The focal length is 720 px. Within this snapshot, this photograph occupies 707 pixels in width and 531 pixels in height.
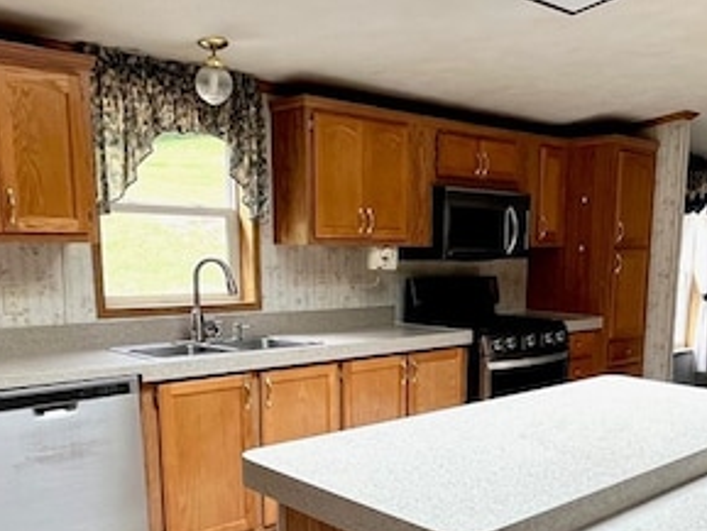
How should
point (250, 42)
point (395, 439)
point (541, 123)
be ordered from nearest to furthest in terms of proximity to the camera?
point (395, 439) < point (250, 42) < point (541, 123)

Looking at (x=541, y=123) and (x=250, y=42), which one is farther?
(x=541, y=123)

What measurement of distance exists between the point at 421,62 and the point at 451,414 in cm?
204

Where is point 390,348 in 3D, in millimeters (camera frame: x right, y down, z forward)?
(200, 437, 3696)

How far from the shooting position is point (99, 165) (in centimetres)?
340

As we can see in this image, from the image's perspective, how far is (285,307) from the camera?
402 cm

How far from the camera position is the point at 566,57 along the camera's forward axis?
3.48 metres

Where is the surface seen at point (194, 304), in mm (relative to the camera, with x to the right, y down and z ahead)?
(-752, 212, 3642)

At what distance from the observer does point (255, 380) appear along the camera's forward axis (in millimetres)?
3232

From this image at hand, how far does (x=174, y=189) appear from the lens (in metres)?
3.79

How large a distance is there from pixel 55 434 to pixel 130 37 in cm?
165

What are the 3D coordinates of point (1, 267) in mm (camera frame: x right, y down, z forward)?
(-1441, 39, 3238)

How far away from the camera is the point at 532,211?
4801 mm

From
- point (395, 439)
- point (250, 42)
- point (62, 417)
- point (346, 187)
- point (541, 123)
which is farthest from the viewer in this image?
point (541, 123)

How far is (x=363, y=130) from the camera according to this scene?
157 inches

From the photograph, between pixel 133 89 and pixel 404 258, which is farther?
pixel 404 258

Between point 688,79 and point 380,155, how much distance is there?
5.54 feet

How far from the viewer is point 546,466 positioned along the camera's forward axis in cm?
150

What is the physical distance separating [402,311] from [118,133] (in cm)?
188

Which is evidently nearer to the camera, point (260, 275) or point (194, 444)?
point (194, 444)

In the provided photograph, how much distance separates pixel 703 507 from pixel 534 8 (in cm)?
206

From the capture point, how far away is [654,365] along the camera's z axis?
5.09 metres

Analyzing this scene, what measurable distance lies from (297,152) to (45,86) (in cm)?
119
